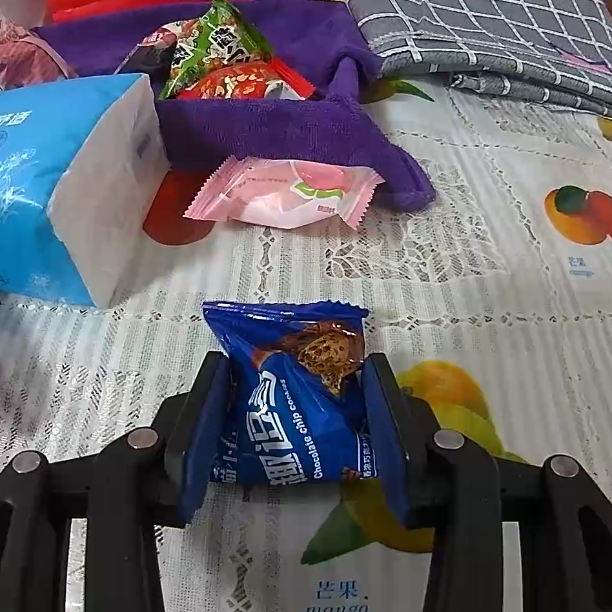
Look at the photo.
Relative to the green packet near [221, 40], where is the grey checked cloth near [515, 22] along the camera's left/right, up/down and forward/back axes?
Right: 25.8 cm, up: 9.1 cm, forward: 7.0 cm
When the grey checked cloth near [515, 22] is moved to the pale pink sweet packet near [282, 194], does it go right or left in the photo?
Left
left or right: which way does the grey checked cloth near [515, 22] go to reach the blue chocolate chip cookie packet near [296, 416]?
Left
